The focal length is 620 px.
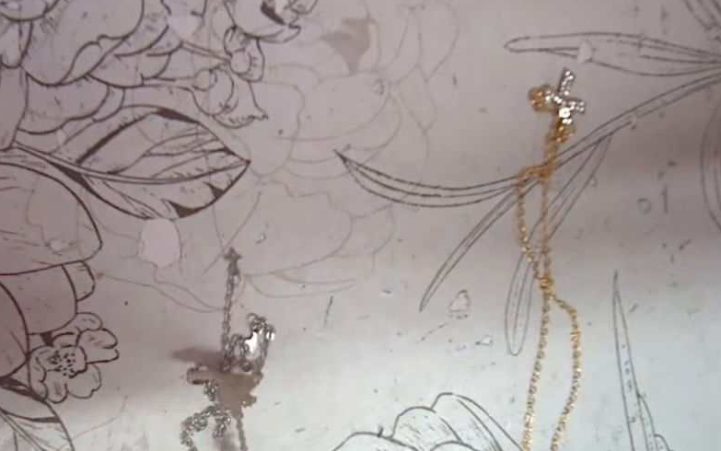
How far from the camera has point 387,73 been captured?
0.179 metres

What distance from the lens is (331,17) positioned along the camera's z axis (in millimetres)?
174

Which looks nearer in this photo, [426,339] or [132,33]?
[132,33]

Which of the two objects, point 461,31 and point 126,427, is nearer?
point 126,427

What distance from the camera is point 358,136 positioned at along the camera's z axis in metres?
0.177

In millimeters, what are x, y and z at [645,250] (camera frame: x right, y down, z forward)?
(86, 9, 205)

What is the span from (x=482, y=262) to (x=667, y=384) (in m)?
0.077

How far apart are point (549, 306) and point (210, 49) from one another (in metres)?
0.121

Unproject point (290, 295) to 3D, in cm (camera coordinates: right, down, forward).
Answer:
(-2.1, 1.9, 17.3)

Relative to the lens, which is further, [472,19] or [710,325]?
[710,325]

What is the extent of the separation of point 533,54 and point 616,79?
0.027 meters

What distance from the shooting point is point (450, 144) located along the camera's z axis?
0.185 meters

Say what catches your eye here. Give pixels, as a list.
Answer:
- silver chain (241, 442)
- gold necklace (548, 356)

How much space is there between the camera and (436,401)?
0.187 meters

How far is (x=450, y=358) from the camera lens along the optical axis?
0.616 feet

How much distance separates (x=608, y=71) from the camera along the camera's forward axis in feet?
0.652

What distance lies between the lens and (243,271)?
16.8 centimetres

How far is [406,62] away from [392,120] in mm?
15
